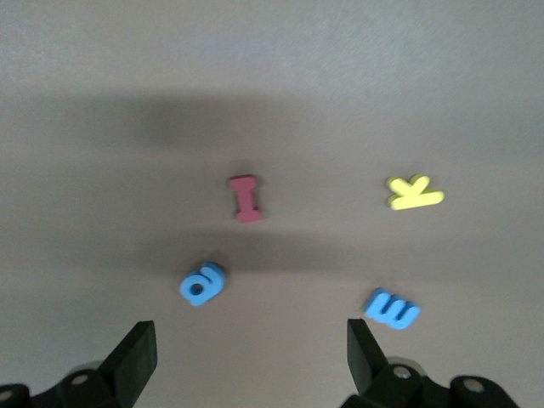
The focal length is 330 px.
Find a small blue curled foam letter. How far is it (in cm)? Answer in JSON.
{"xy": [201, 285], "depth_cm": 24.5}
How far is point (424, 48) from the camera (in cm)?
19.2
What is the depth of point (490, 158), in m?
0.21
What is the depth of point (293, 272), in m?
0.24
